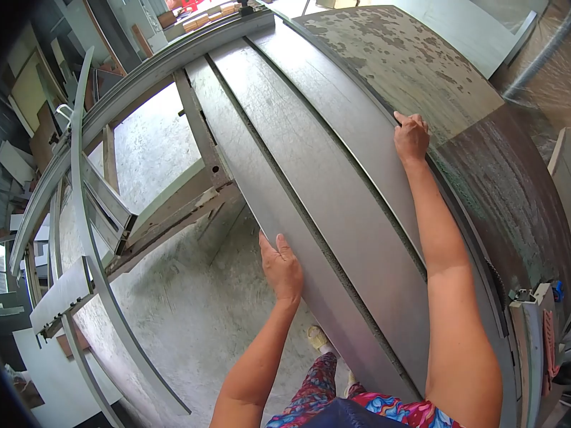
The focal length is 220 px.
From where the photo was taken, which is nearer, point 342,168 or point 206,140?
point 342,168

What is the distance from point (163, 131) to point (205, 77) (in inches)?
45.13

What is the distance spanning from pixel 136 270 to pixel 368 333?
1409 millimetres

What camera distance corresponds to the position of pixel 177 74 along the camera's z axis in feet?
1.765

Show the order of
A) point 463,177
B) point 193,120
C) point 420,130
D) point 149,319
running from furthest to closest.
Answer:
point 149,319
point 193,120
point 463,177
point 420,130

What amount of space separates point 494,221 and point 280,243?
1.671 ft

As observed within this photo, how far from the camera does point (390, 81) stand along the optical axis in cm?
46.3

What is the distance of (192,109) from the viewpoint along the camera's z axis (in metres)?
0.496

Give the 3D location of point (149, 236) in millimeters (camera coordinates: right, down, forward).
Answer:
(-339, 55, 471)

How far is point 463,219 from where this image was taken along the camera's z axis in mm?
360

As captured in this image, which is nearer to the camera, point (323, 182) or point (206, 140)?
point (323, 182)

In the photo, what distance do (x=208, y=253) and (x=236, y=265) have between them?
179mm

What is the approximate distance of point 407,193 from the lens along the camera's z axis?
1.331 feet

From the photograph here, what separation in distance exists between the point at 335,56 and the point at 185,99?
1.420 feet

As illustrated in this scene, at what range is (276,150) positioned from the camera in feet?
1.469

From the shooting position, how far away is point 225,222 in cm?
126.0

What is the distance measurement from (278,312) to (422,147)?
0.399 meters

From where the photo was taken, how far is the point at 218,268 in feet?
3.934

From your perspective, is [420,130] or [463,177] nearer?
[420,130]

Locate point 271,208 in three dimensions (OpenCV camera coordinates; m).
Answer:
(-0.028, -0.011, 0.422)

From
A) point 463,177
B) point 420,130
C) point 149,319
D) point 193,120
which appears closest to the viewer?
point 420,130

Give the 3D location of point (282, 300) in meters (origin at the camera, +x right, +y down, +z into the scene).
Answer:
(-0.007, 0.144, 0.349)

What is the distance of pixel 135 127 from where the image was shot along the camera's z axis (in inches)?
54.71
